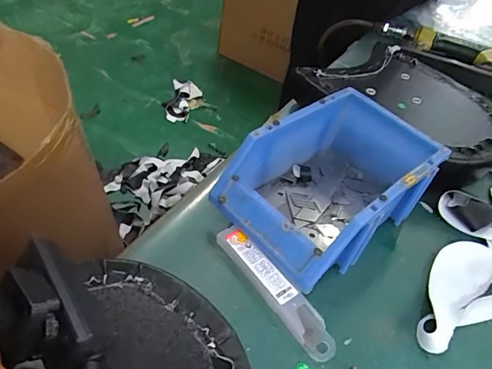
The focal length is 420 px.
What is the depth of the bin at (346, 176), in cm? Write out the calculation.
Endpoints: (256, 245), (392, 113)
Real size ≈ 17.1 cm
Apparent size = √((392 − 256)² + (245 − 113)²) = 190 px
Distance = focal length × real size ÷ apparent size = 420 × 17.1 ÷ 190 = 37.8 cm
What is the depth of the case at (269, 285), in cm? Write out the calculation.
Endpoints: (227, 228), (332, 357)
Real size ≈ 13.2 cm
Apparent size = √((332 − 227)² + (357 − 228)²) = 166 px
Distance = focal length × real size ÷ apparent size = 420 × 13.2 ÷ 166 = 33.4 cm
